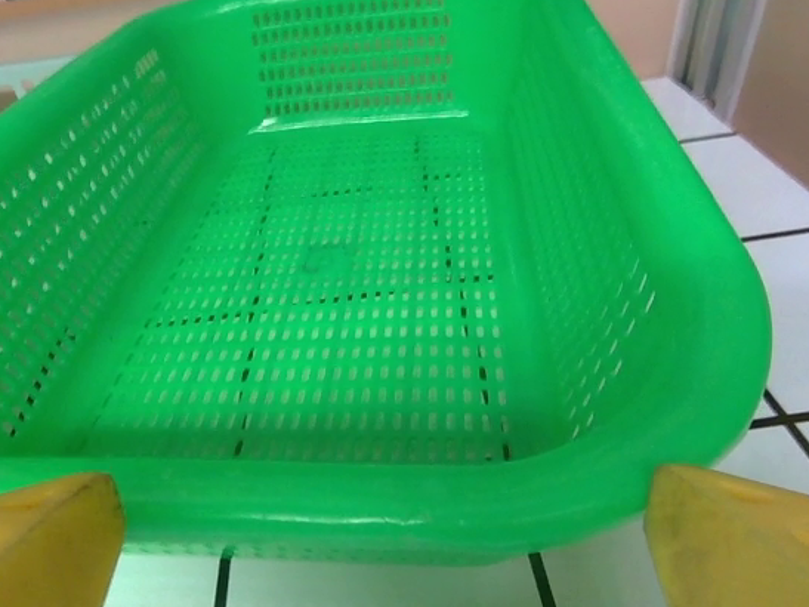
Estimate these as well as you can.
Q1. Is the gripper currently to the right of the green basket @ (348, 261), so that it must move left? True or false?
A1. True.

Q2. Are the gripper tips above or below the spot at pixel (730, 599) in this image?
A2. Above.

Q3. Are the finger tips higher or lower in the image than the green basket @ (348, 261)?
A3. Lower.

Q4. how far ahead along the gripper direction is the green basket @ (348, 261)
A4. 20.9 centimeters.

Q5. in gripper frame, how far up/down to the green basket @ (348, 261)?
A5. Down 5.1 centimeters.

